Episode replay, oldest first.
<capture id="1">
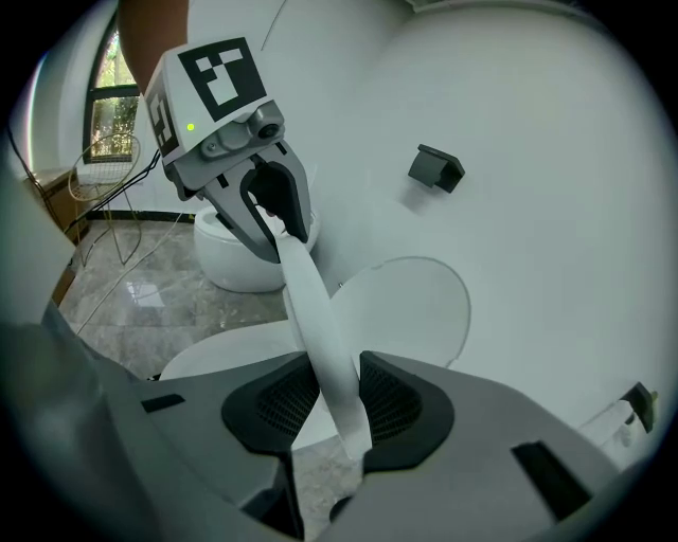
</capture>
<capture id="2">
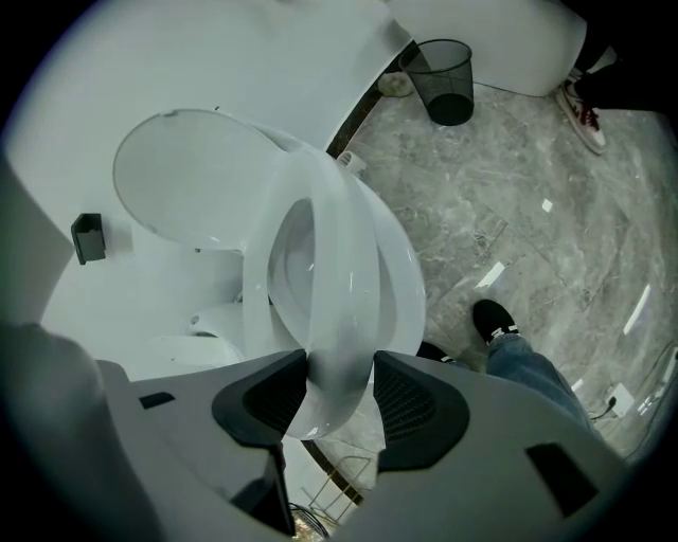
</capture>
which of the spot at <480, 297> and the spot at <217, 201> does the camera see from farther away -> the spot at <480, 297>
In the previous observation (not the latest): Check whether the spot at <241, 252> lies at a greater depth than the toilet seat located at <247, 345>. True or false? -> true
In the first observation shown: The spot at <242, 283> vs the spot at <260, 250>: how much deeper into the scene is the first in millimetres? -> 714 mm
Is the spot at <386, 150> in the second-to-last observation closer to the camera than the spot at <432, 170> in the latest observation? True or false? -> false
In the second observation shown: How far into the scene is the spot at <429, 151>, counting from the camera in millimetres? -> 468 mm
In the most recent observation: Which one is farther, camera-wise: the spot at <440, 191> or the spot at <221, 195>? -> the spot at <440, 191>
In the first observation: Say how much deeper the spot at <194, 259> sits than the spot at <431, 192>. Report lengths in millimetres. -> 352 mm
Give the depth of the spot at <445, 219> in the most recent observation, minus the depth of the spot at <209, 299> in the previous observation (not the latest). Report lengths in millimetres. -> -319 mm
